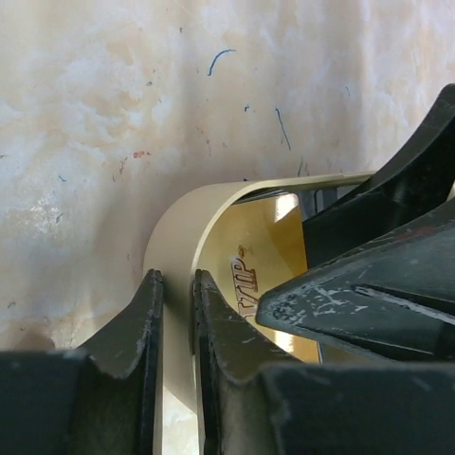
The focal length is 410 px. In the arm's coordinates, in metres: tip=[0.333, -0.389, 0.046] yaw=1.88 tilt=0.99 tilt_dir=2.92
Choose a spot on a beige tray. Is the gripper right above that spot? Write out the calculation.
Beige tray: at (191, 213)
Where the gripper would land: (181, 280)
Offset right in the image ≈ 0.007 m
Offset up in the image ≈ 0.024 m
Image right, in the arm's axes = (cos(yaw), sin(yaw)) = (cos(1.88), sin(1.88)) = (-0.304, 0.953)
Image up, in the arm's axes = (-sin(yaw), cos(yaw)) = (-0.953, -0.304)
Move = offset right × image right + offset up × image up = 0.007 × (-0.304, 0.953) + 0.024 × (-0.953, -0.304) = (-0.025, -0.001) m
New position = tip + move = (0.333, -0.389) + (-0.025, -0.001) = (0.308, -0.390) m
Length of the move = √((-0.025)² + (-0.001)²) = 0.025 m
Lined up (within 0.02 m)? 0.025 ≥ 0.02, so no
